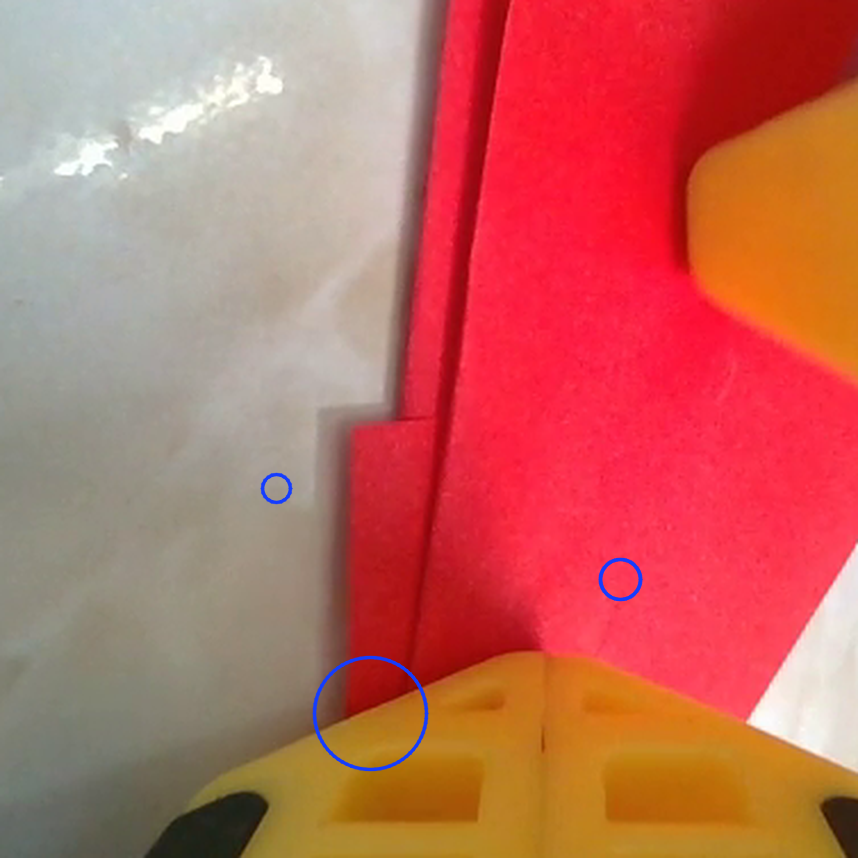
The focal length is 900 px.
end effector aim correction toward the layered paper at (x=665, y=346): 0.5 inches right / 1.2 inches up
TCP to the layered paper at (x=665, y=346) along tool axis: 0.9 inches
